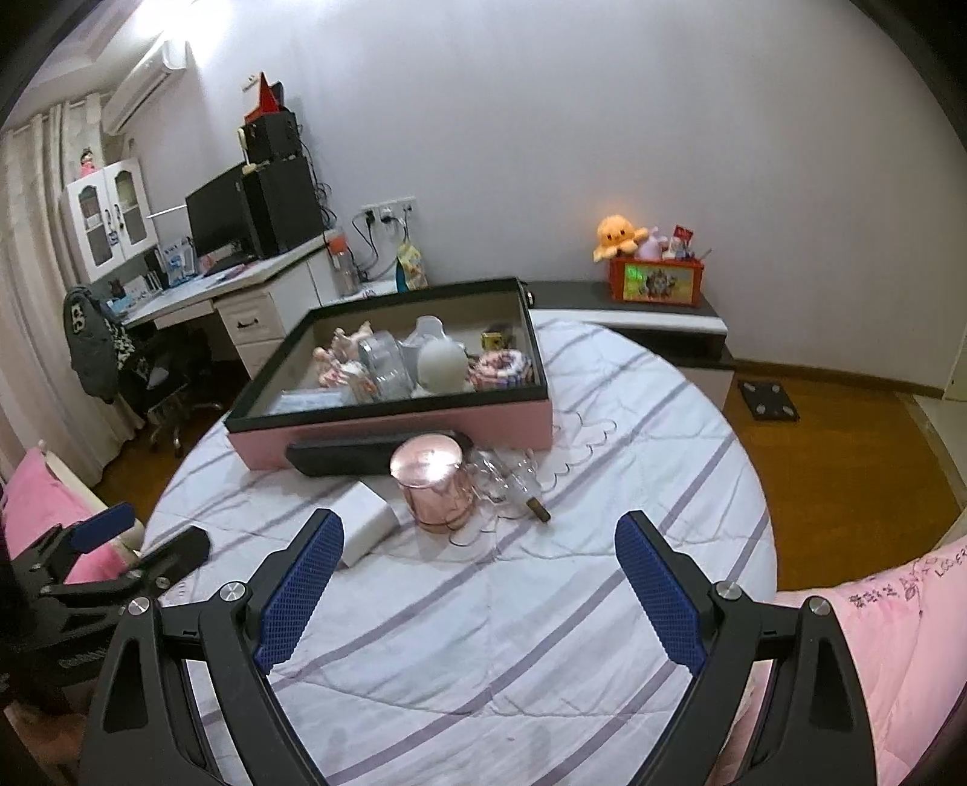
### What's the depth of the box at (672, 282) in this frame? No need to be exact.
The scene depth at the box at (672, 282) is 42 inches.

### How long is the rose-gold jar at (428, 468), measured along its longest visible side? No need to be exact.
Lengthwise, the rose-gold jar at (428, 468) comes in at around 3 inches.

### With the gripper opened to 0.8 inches, will the rose-gold jar at (428, 468) fit between the fingers? Reply YES or NO.
NO

### How far away does the rose-gold jar at (428, 468) sit from the point where this was shot? No need to be exact.
Measured from the camera, the rose-gold jar at (428, 468) is 9 inches away.

